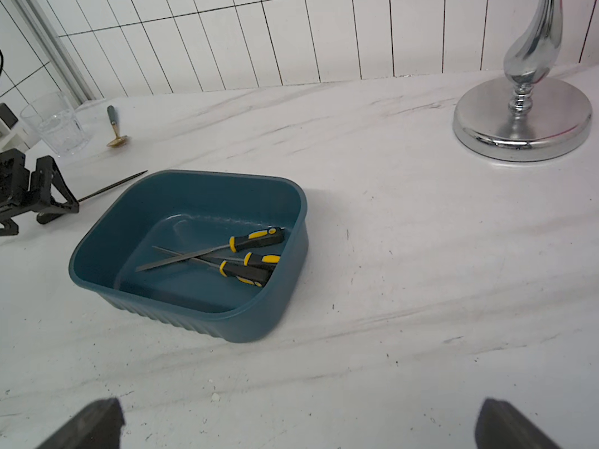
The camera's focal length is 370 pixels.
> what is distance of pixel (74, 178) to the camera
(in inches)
25.5 inches
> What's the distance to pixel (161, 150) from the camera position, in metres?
0.641 metres
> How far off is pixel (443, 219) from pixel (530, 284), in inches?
4.0 inches
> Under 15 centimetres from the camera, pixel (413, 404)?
no
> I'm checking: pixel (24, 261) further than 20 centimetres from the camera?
yes
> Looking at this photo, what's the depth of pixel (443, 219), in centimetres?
40.2 centimetres
